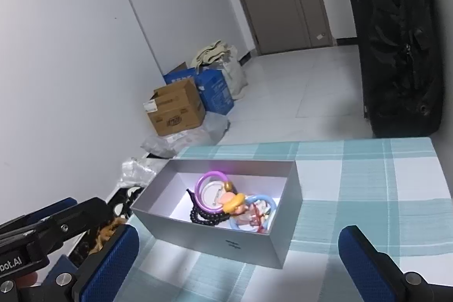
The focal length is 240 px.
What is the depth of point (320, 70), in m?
1.69
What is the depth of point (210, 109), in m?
1.40
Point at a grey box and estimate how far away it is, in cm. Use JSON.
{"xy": [163, 207], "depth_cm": 31.6}
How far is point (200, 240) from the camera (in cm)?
23.7
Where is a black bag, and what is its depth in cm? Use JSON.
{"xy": [397, 33], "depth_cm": 30.1}
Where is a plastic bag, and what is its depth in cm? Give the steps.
Position in the image: (215, 124)
Endpoints: (151, 153), (228, 120)
Span in pixels = sqrt((228 - 151)^2 + (153 - 120)^2) = 84 px
Actual span: about 46.2 cm
Depth = focal length * actual span / span in pixels = 240 * 46.2 / 84 = 132.0 cm
